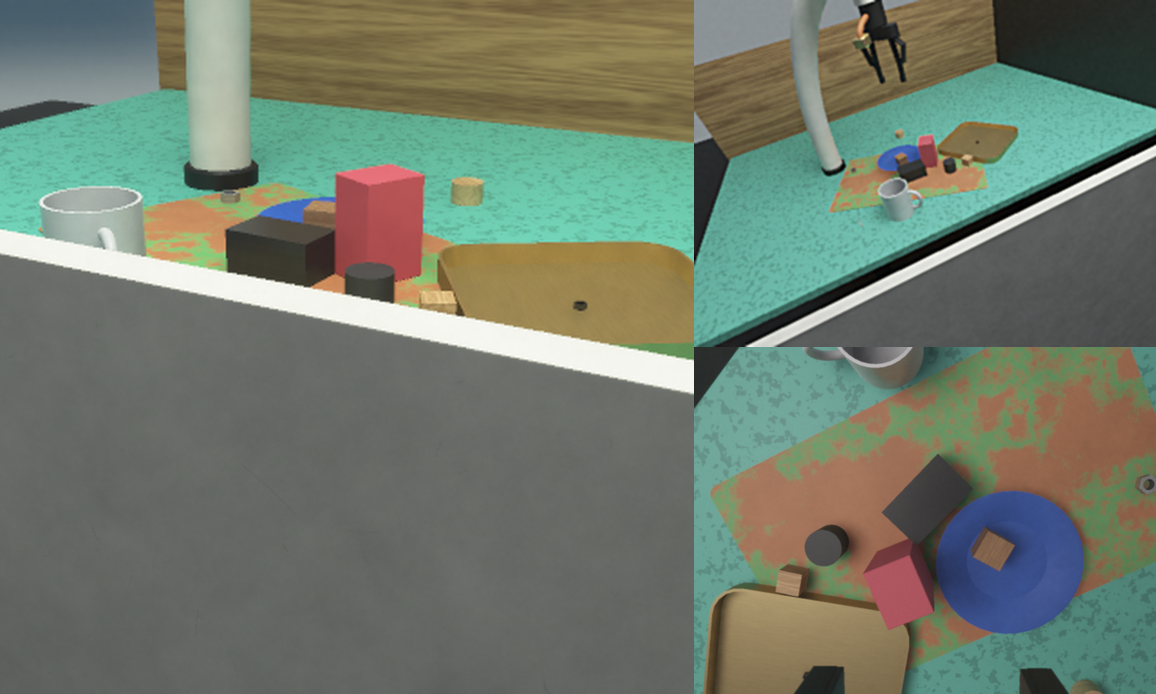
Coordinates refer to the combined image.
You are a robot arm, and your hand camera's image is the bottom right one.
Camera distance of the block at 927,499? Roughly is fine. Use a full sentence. The distance between the lens and the block at 927,499 is 0.39 meters.
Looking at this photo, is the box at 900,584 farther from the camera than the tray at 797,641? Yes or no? No.
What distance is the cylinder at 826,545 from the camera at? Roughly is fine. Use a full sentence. From the lens, the cylinder at 826,545 is about 0.40 meters away.
